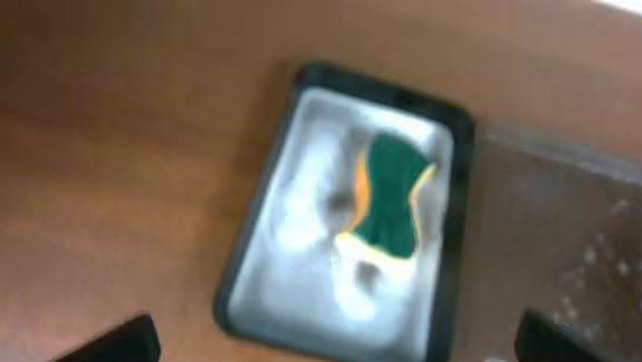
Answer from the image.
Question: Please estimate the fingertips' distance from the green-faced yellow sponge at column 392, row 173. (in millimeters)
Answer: 256 millimeters

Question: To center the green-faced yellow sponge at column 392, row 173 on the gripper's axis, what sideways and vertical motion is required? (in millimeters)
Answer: right 48 millimeters and down 52 millimeters

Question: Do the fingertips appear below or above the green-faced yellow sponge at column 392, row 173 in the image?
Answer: below

